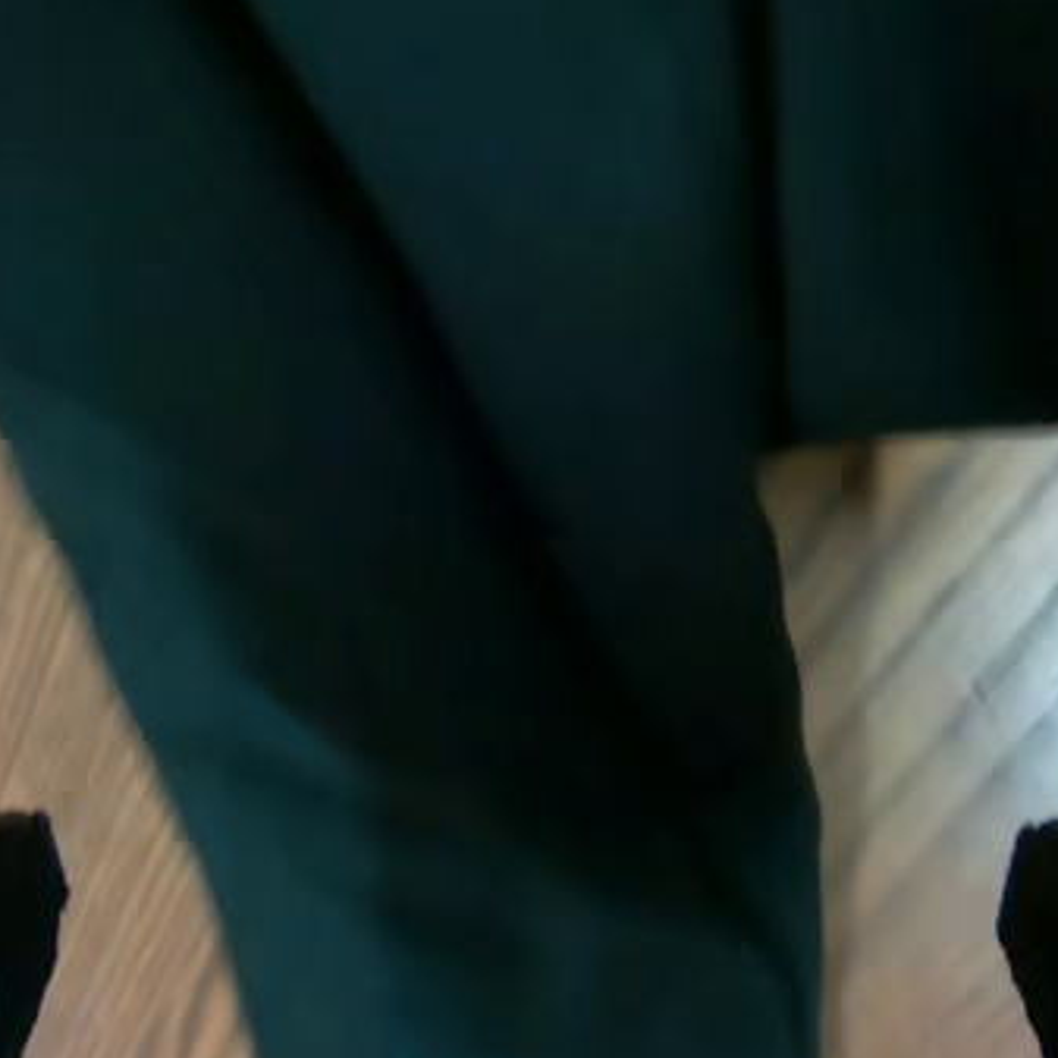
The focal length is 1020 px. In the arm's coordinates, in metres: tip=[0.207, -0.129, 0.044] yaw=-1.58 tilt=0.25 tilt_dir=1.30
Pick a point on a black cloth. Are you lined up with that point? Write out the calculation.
Black cloth: pixel (403, 237)
Spot straight below the gripper: (618, 628)
Error right in the picture ≈ -0.030 m
Error up in the picture ≈ 0.051 m
Picture right, in the arm's axes = (cos(yaw), sin(yaw)) = (cos(-1.58), sin(-1.58)) = (-0.009, -1.000)
Picture up, in the arm's axes = (-sin(yaw), cos(yaw)) = (1.000, -0.009)
Move = error right * picture right + error up * picture up = -0.030 * (-0.009, -1.000) + 0.051 * (1.000, -0.009) = (0.051, 0.030) m
Target = tip + move = (0.207, -0.129) + (0.051, 0.030) = (0.258, -0.099) m
Distance to move = sqrt(0.051^2 + 0.030^2) = 0.059 m
Lined up (within 0.02 m)? 0.059 >= 0.02, so no
